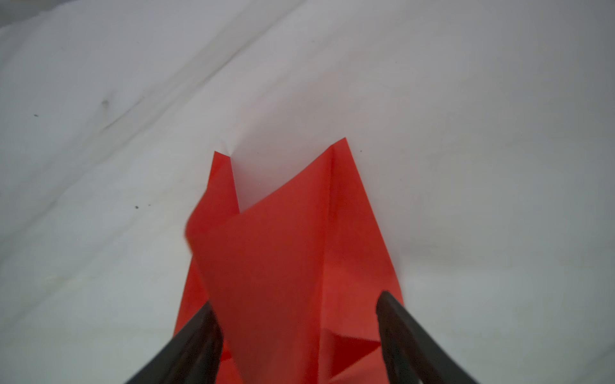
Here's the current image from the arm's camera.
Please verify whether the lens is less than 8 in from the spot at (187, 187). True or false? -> true
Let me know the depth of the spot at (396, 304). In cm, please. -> ~8.2 cm
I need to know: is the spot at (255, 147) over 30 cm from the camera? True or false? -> false
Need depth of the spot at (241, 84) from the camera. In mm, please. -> ~135 mm
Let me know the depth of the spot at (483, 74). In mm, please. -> ~111 mm
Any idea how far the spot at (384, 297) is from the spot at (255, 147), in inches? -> ~4.0 in
